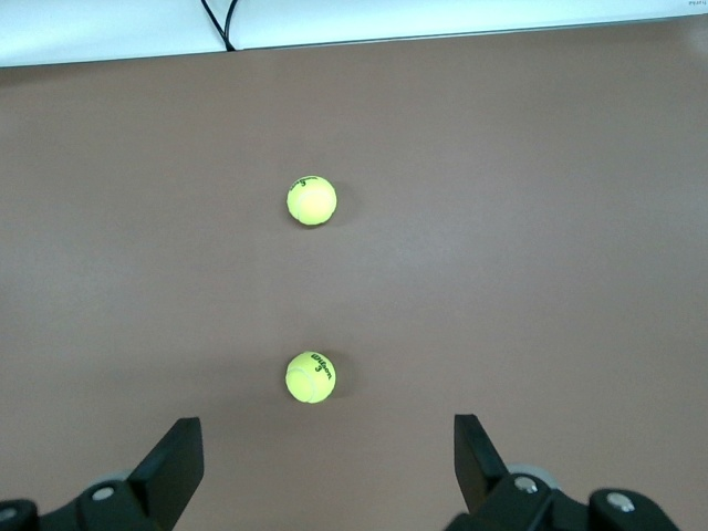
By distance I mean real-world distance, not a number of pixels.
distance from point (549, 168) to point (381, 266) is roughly 29.0 cm
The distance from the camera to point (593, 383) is 62.1 cm.
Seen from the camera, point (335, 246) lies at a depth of 63.0 cm.
